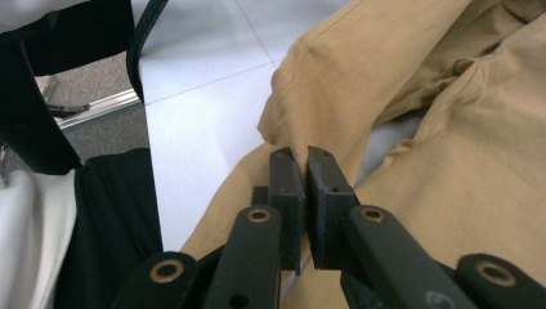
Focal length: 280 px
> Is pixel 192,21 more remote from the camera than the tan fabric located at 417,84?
Yes.
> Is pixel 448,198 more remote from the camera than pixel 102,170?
No.
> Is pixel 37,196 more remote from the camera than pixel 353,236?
Yes.
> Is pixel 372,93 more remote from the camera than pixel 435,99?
No.
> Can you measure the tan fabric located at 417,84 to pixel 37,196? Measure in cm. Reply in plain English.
Somewhere around 35.2 centimetres.
